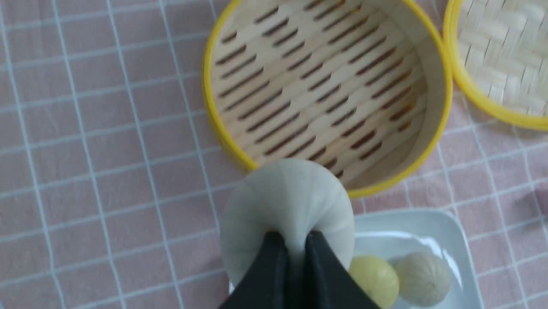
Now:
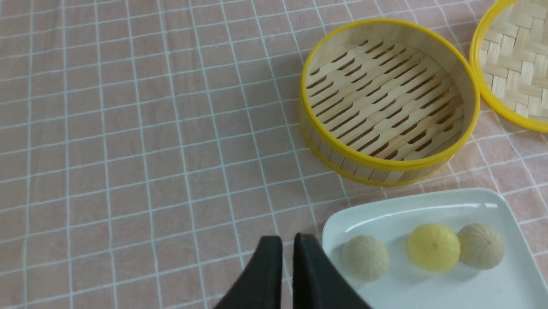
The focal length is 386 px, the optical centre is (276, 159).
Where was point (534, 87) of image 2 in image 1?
[515, 63]
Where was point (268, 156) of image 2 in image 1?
[160, 160]
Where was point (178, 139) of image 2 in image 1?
[22, 135]
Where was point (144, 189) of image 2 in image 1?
out of view
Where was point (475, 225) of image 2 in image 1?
[419, 261]
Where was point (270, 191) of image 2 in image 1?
[163, 210]
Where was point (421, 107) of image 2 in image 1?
[373, 96]
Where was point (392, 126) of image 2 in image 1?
[332, 124]
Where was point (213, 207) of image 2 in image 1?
[81, 236]
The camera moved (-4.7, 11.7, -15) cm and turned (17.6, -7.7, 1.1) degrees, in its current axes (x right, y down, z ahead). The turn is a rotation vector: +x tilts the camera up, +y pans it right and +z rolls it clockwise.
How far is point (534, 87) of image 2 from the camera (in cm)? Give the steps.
Match in image 1: (515, 63)
Lens distortion: small
With the camera's turn undone = (515, 63) rotated by (-17.6, 7.7, -1.1) degrees = (584, 175)
Parallax in y = 175 − 87 = 88 px
Pixels from centre = 175 − 159 = 16 px
Depth = (focal length × move down − pixels from centre × move ahead) ÷ parallax = (386 × 11.7 − 16 × (-15)) ÷ 88 = (4516.2 − (-240)) ÷ 88 = 4756.2 ÷ 88 = 54.0 cm
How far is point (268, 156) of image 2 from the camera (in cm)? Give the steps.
Match in image 1: (160, 160)
Lens distortion: small
With the camera's turn undone = (160, 160) rotated by (-17.6, 7.7, -1.1) degrees = (212, 283)
Parallax in y = 283 − 156 = 127 px
Pixels from centre = 283 − 159 = 124 px
Depth = (focal length × move down − pixels from centre × move ahead) ÷ parallax = (386 × 11.7 − 124 × (-15)) ÷ 127 = (4516.2 − (-1860)) ÷ 127 = 6376.2 ÷ 127 = 50.2 cm
